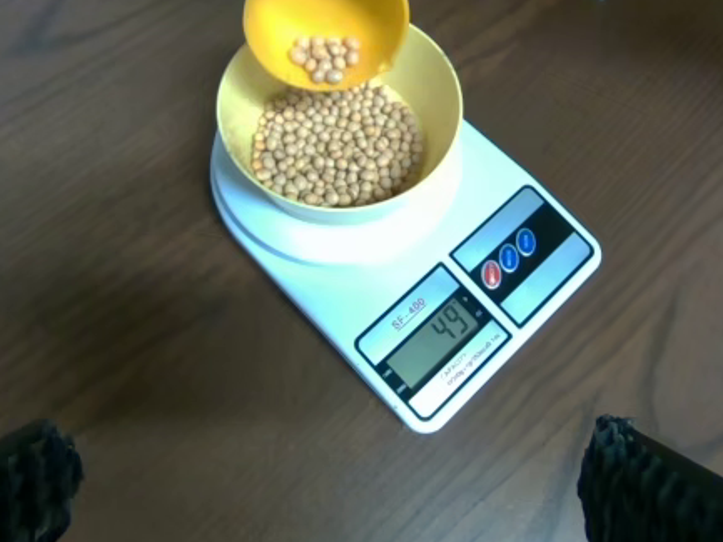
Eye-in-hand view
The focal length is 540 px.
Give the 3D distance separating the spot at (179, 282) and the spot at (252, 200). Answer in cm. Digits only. 7.0
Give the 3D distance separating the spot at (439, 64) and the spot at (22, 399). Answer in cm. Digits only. 28.3
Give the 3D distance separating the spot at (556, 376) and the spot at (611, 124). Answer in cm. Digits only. 17.6
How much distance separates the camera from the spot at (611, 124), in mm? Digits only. 364
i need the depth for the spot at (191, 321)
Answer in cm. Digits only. 30.3
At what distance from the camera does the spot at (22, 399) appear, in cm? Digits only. 28.2
